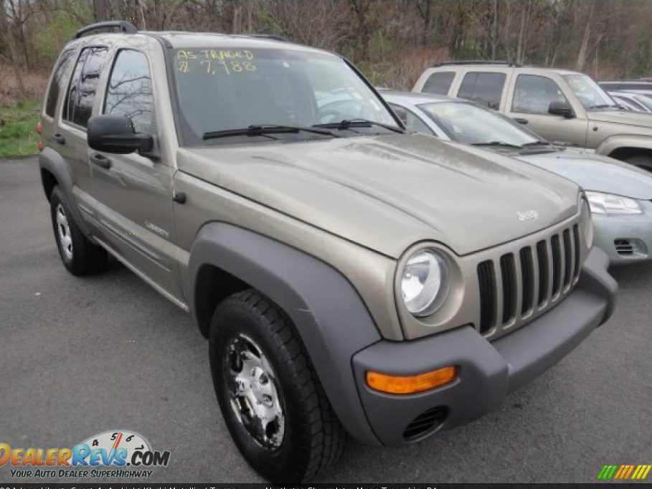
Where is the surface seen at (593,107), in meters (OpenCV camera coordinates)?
(3.52, -1.80, 6.64)

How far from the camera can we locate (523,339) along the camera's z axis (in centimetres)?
205

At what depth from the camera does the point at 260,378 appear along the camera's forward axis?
214cm

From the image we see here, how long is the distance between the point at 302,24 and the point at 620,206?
60.4ft

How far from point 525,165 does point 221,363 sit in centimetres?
193

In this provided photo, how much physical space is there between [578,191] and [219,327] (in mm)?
1951

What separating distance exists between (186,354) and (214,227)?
1343 millimetres

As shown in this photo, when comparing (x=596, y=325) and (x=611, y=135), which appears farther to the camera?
(x=611, y=135)

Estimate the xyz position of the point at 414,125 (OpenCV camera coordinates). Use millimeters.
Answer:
(898, -1209, 5144)

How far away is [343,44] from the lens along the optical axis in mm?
26409

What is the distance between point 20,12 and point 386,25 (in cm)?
1729

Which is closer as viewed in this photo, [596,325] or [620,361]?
[596,325]

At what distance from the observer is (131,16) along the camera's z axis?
761 inches

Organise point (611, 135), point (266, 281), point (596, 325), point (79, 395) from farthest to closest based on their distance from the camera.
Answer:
point (611, 135)
point (79, 395)
point (596, 325)
point (266, 281)

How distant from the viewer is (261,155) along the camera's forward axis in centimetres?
247

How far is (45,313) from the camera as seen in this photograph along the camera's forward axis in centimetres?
382

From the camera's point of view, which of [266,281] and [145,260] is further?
[145,260]

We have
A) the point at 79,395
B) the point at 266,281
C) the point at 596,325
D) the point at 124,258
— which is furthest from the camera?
the point at 124,258

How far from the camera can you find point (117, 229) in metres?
3.27

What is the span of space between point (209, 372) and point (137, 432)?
596mm

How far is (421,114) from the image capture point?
5.14 m

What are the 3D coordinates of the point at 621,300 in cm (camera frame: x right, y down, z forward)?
(237, 45, 406)

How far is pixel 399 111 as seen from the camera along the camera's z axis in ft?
14.3
